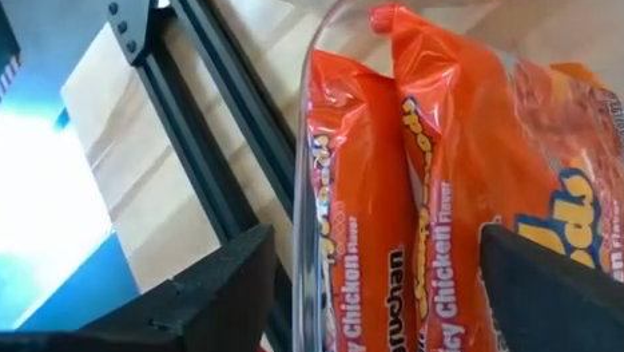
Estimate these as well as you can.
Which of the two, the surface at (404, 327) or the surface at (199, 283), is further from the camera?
The surface at (404, 327).
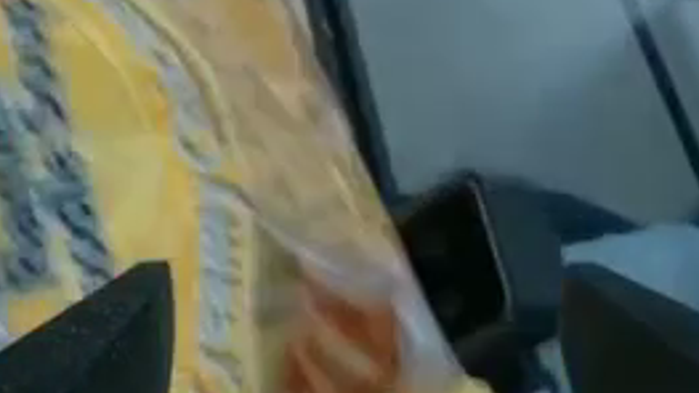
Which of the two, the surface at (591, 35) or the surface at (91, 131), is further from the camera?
The surface at (591, 35).
